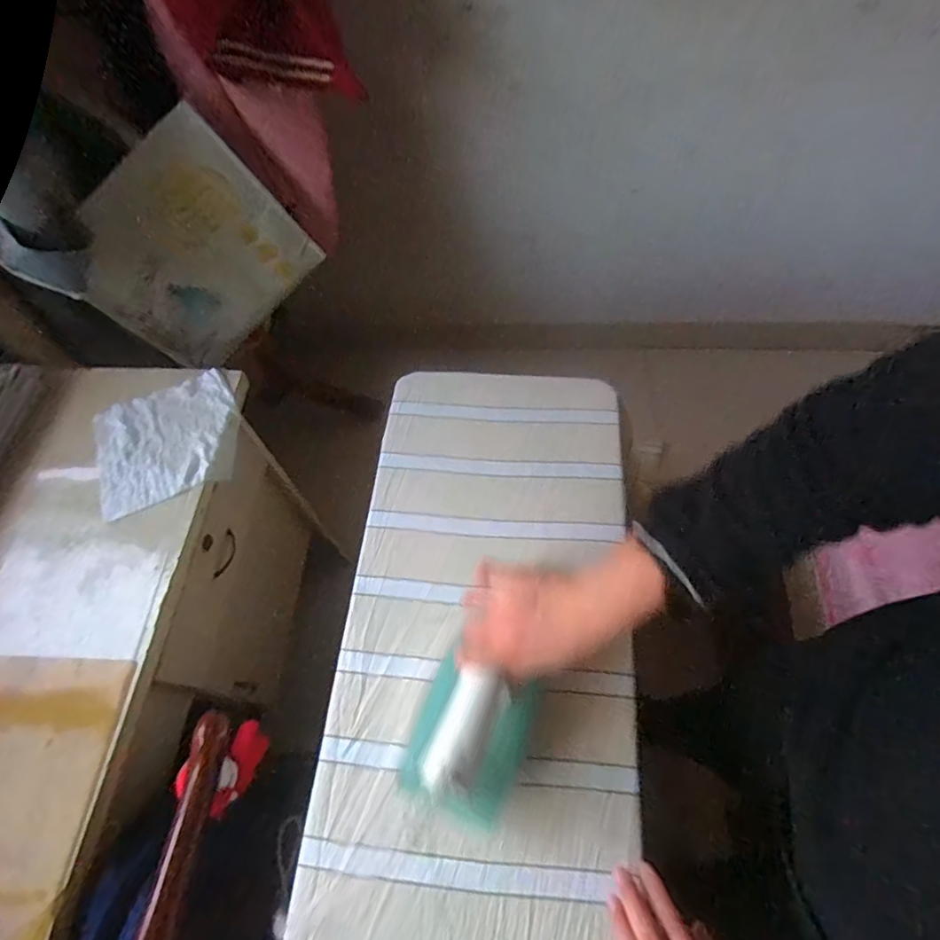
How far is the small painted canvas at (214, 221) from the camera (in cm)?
82.2
